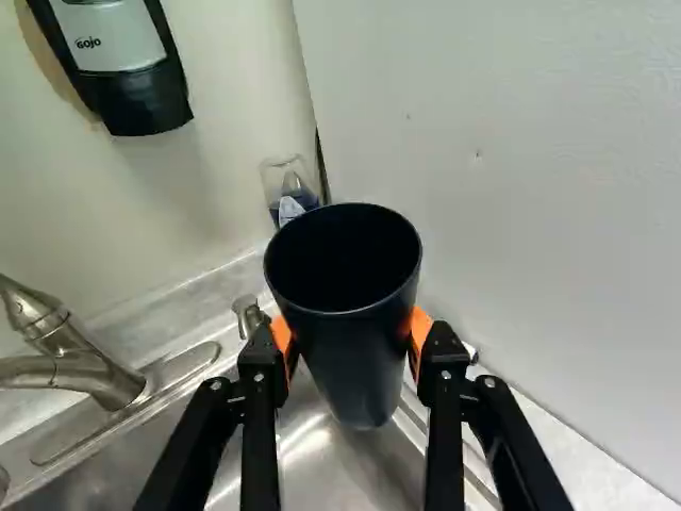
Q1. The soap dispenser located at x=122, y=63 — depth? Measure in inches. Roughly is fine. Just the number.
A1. 9

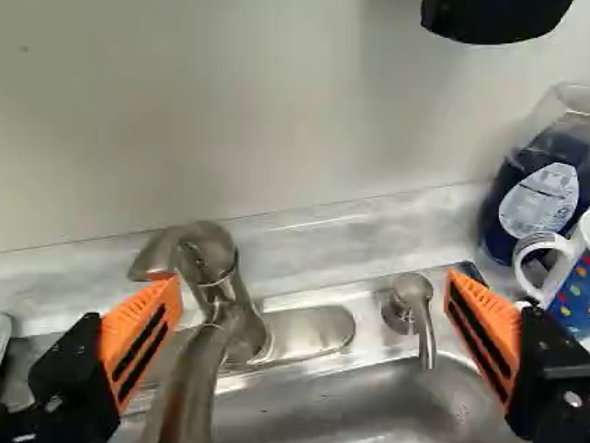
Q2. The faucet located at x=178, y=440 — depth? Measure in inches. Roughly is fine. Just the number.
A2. 6

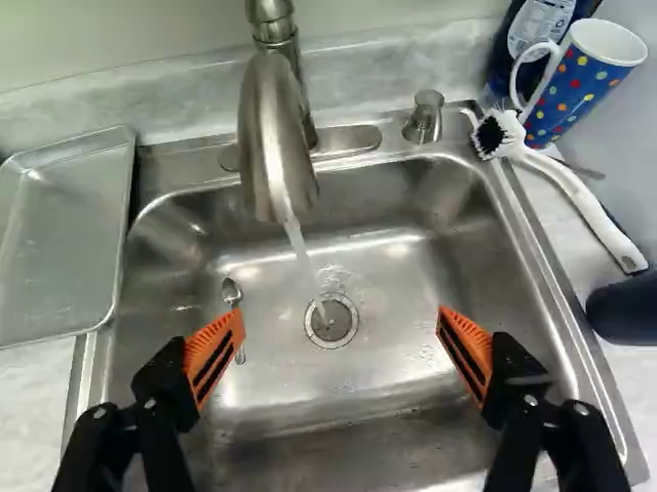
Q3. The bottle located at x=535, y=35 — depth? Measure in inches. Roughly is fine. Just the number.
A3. 12

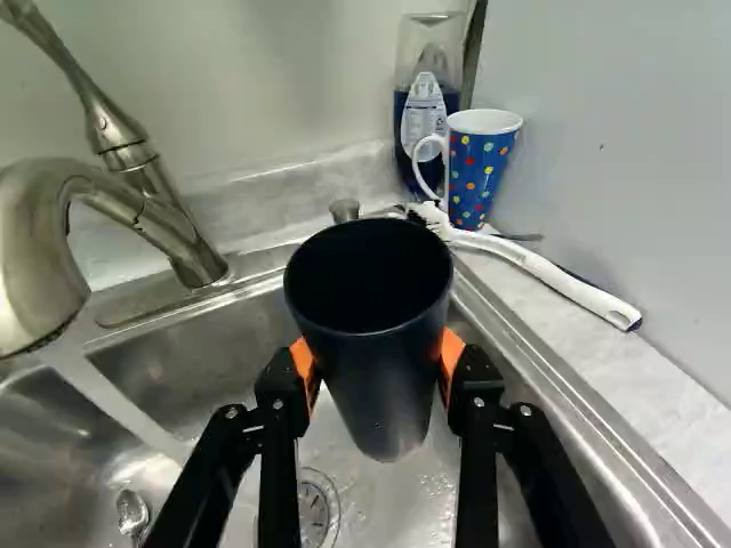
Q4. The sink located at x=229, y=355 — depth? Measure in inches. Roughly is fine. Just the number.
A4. 14

